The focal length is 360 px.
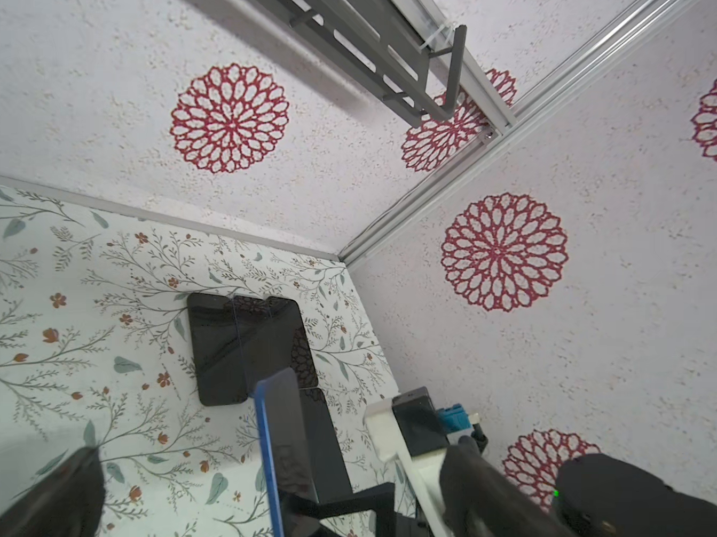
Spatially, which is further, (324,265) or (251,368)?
(324,265)

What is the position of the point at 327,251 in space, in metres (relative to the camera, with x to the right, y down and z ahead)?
(-0.082, -0.037, 0.851)

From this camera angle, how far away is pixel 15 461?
243mm

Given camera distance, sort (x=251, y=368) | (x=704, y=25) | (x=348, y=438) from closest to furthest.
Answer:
(x=251, y=368), (x=348, y=438), (x=704, y=25)

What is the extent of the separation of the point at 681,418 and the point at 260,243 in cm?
65.3

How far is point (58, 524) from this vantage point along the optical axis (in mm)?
64

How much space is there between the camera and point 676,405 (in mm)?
595

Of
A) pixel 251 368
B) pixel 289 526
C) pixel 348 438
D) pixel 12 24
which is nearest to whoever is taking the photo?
pixel 289 526

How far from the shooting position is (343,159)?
2.091 feet

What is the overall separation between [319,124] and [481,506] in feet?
1.775

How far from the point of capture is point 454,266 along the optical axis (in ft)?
2.563

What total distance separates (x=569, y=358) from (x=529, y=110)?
39.9cm

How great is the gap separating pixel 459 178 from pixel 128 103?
0.610 m

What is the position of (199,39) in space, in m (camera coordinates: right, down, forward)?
(-0.178, -0.242, 0.371)

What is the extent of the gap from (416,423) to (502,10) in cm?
52.8

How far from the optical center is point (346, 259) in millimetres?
877

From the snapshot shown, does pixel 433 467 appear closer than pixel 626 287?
Yes

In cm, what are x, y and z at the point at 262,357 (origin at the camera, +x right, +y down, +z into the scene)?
(-13.9, 11.9, 49.6)

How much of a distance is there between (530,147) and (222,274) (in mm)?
585

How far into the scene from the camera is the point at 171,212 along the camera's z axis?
0.538 meters

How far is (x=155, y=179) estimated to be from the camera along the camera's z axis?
486 millimetres

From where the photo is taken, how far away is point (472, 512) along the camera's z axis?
0.299 ft

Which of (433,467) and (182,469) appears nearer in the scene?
(433,467)
